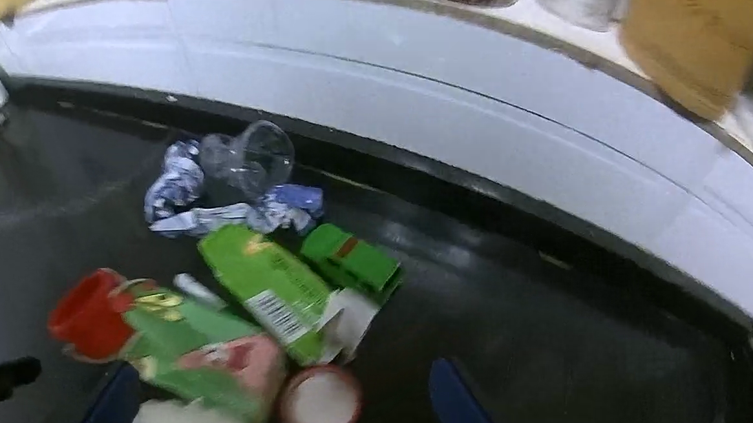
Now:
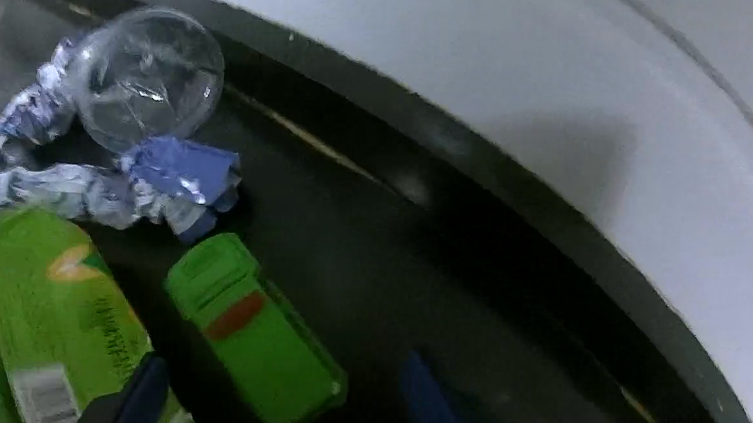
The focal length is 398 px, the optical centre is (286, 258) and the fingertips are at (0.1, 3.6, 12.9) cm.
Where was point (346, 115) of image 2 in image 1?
[366, 162]
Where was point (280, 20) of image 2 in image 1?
[322, 123]
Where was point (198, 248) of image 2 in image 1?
[319, 228]
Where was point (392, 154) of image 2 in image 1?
[391, 176]
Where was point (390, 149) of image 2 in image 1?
[390, 174]
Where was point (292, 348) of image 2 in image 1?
[376, 253]
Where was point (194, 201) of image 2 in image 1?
[308, 212]
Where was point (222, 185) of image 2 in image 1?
[320, 203]
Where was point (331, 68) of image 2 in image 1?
[355, 142]
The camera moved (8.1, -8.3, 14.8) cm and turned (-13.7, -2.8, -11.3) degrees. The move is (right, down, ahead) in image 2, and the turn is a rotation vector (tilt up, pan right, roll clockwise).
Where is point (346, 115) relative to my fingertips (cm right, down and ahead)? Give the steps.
In image 1: (366, 162)
Lens distortion: small
Without the rotation = (366, 162) rotated by (13.7, 2.8, 11.3) degrees = (424, 74)
Disparity in x = 424 - 346 = 78 px
Pixels from centre = 424 - 286 = 138 px
Depth = (focal length · move right - pixels from centre · move ahead) / disparity = (398 · 8.1 - 138 · 14.8) / 78 = (3223.8 - 2042.4) / 78 = 1181.4 / 78 = 15.1 cm
Right of the camera ≈ 2.4 cm
Down from the camera ≈ -5.7 cm
Offset = (right, down, depth) - fingertips = (2.4, -5.7, 15.1) - (0.1, 3.6, 12.9) = (2.3, -9.3, 2.2) cm
Between the fingers? no
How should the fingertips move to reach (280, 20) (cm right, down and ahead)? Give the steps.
In image 1: (322, 123)
Lens distortion: large, but it mostly cancels out here
Without the rotation = (322, 123) rotated by (13.7, 2.8, 11.3) degrees = (386, 18)
Disparity in x = 386 - 280 = 106 px
Pixels from centre = 386 - 286 = 100 px
Depth = (focal length · move right - pixels from centre · move ahead) / disparity = (398 · 8.1 - 100 · 14.8) / 106 = (3223.8 - 1480) / 106 = 1743.8 / 106 = 16.5 cm
Right of the camera ≈ -0.3 cm
Down from the camera ≈ -11.4 cm
Offset = (right, down, depth) - fingertips = (-0.3, -11.4, 16.5) - (0.1, 3.6, 12.9) = (-0.4, -15.0, 3.6) cm
Between the fingers? no
